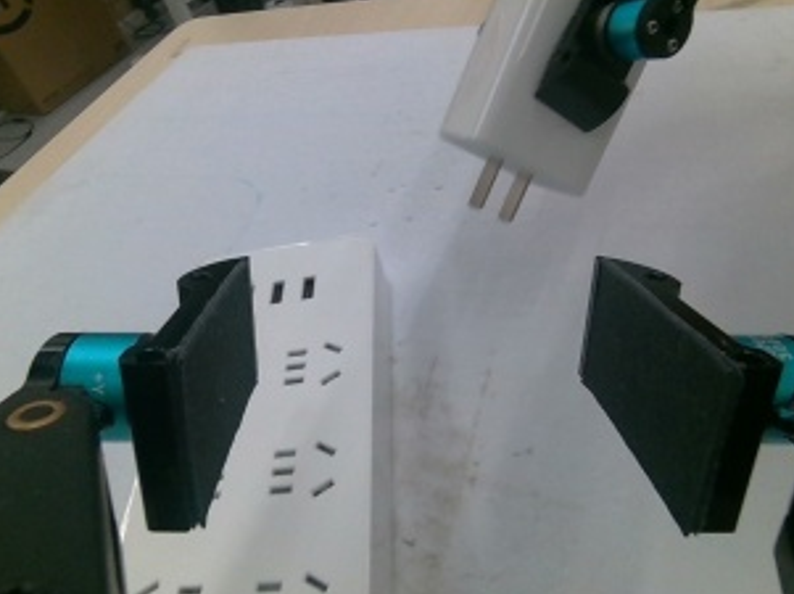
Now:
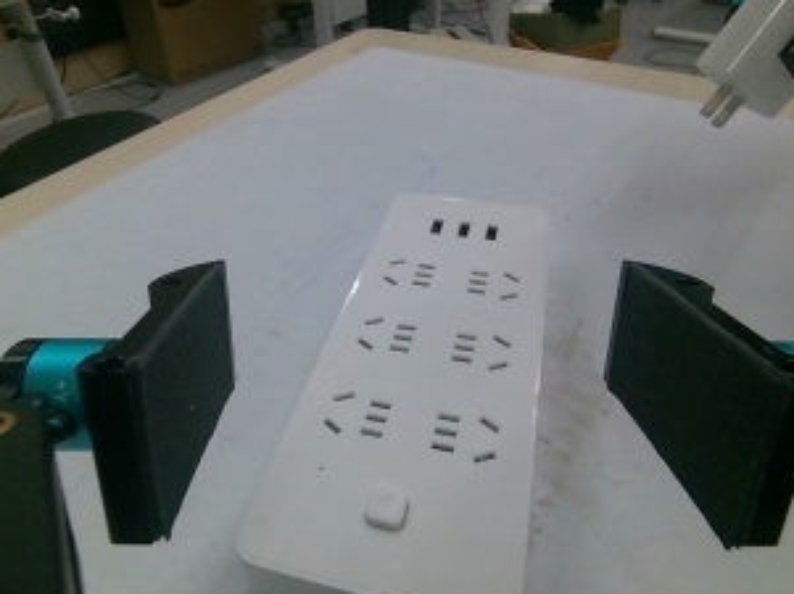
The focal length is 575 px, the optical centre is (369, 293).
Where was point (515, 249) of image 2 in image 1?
[334, 307]
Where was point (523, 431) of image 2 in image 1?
[356, 581]
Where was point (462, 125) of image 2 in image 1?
[288, 126]
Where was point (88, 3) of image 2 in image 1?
out of view
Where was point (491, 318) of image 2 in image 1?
[313, 416]
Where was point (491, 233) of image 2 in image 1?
[309, 287]
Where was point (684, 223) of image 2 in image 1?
[535, 188]
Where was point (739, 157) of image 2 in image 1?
hidden
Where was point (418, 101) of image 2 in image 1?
[238, 108]
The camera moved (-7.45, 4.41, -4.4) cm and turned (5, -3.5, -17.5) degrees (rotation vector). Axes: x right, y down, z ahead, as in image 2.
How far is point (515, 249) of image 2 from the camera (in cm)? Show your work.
In image 1: (334, 307)
Lens distortion: small
Without the rotation = (334, 307) rotated by (-5, 3.5, 17.5) degrees = (358, 351)
Parallax in x = 358 - 515 = -157 px
Pixels from centre = 358 - 369 = -11 px
Depth = (focal length × move right - pixels from centre × move ahead) / parallax = (575 × (-7.45) - (-11) × (-4.4)) / (-157) = (-4283.75 - 48.4) / (-157) = -4332.15 / (-157) = 27.6 cm
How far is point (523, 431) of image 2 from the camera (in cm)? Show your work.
In image 1: (356, 581)
Lens distortion: small
Without the rotation = (356, 581) rotated by (-5, 3.5, 17.5) degrees = (293, 632)
Parallax in x = 293 - 523 = -230 px
Pixels from centre = 293 - 369 = -76 px
Depth = (focal length × move right - pixels from centre × move ahead) / parallax = (575 × (-7.45) - (-76) × (-4.4)) / (-230) = (-4283.75 - 334.4) / (-230) = -4618.15 / (-230) = 20.1 cm
